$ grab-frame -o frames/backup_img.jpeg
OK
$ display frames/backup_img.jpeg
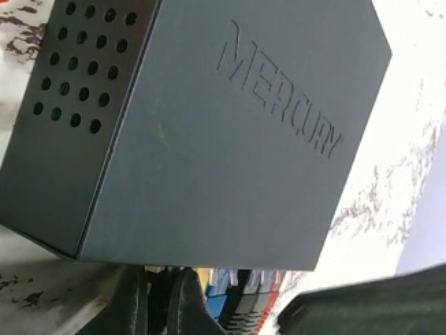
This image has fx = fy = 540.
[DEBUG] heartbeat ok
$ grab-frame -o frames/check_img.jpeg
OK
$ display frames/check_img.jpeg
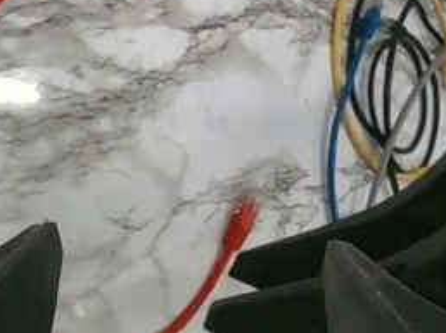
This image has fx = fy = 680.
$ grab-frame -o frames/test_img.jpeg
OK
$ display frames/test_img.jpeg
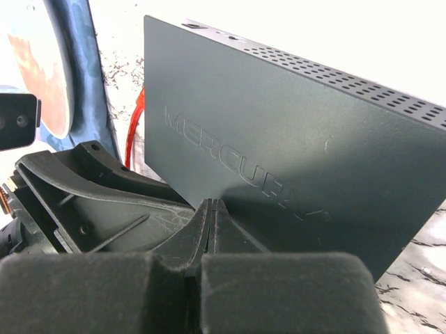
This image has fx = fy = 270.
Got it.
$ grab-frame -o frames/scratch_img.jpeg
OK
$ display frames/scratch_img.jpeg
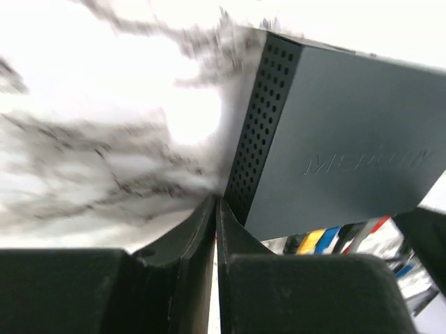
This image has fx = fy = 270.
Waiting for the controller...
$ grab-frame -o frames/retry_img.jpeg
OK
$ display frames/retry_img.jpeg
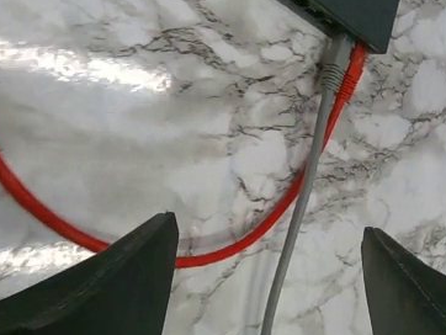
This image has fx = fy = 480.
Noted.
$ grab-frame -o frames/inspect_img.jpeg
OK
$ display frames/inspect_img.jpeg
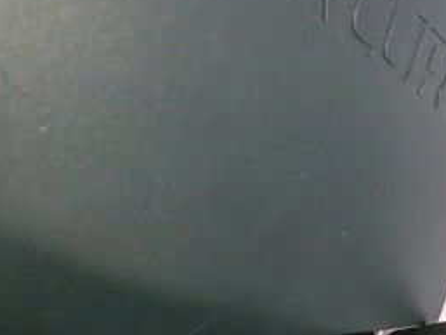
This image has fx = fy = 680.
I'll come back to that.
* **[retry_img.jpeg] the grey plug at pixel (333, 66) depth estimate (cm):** 27.4
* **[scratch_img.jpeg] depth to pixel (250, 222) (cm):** 13.4
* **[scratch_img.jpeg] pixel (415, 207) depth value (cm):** 20.5
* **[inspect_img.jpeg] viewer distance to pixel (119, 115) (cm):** 6.4
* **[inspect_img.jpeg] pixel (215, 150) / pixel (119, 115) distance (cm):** 1.4
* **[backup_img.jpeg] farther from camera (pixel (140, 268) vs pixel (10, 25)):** pixel (140, 268)
